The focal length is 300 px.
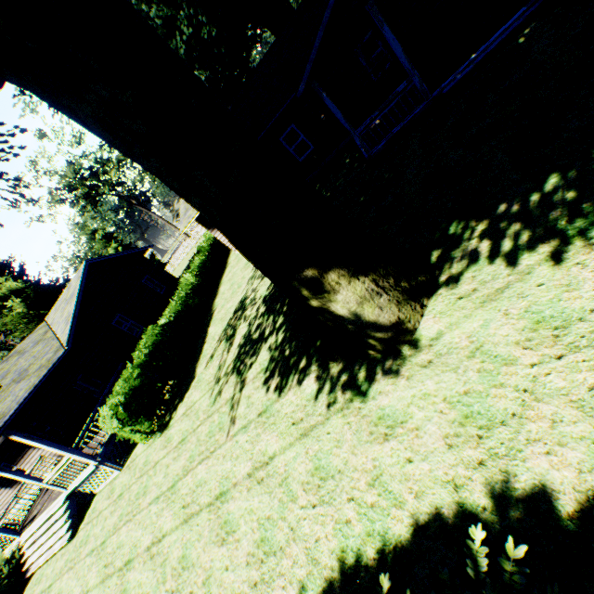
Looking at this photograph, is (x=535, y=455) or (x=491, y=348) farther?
(x=491, y=348)

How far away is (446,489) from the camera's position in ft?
11.5

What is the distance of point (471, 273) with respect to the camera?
5.01 metres

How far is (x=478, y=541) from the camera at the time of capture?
2631 mm

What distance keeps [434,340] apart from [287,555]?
4.04 meters

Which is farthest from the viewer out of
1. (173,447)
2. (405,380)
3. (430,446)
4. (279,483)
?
(173,447)

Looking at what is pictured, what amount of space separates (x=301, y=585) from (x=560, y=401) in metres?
4.12

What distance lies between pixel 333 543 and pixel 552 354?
12.4ft

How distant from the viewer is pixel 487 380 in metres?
3.87

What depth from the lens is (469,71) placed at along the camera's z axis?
9594 millimetres

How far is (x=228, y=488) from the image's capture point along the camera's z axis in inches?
257

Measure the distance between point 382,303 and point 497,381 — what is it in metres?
1.86

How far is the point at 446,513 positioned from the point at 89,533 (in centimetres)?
1368

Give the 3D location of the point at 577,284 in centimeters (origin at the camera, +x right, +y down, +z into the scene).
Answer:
(352, -16, 373)

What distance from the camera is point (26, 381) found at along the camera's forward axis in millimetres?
12266

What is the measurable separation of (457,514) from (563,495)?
1.05m

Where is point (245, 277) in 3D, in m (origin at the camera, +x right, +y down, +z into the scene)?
(-2.64, -0.98, 15.24)

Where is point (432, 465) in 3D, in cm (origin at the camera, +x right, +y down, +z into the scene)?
(173, 214, 377)

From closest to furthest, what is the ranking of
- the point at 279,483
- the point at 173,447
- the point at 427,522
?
1. the point at 427,522
2. the point at 279,483
3. the point at 173,447

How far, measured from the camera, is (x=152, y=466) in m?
10.3

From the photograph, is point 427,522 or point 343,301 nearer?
point 427,522

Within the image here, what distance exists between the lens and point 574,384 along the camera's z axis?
3.20m
